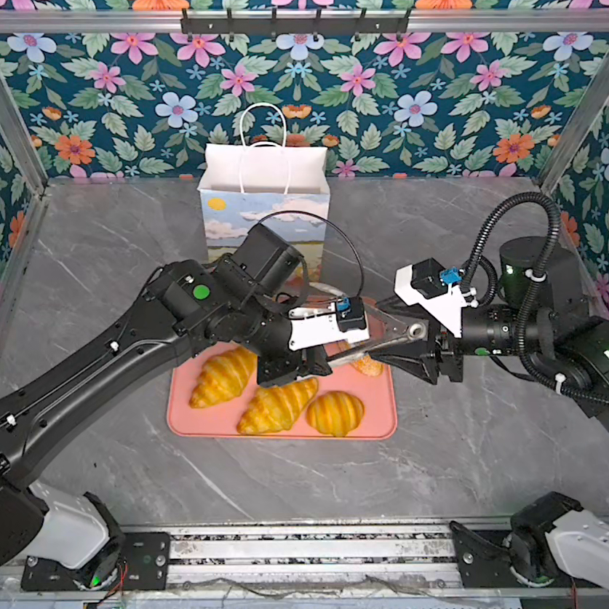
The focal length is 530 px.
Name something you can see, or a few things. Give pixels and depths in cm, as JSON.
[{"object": "round striped bun", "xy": [336, 412], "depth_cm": 84.5}]
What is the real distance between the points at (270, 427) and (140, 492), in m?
0.22
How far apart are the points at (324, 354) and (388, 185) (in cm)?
64.8
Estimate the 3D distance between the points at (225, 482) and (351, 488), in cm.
19.6
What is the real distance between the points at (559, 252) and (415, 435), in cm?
47.6
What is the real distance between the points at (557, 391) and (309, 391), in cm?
46.7
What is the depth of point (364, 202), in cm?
120.2
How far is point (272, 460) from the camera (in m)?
0.86
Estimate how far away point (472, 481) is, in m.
0.83
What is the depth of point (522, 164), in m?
1.24
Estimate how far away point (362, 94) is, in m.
1.09
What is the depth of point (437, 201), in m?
1.20
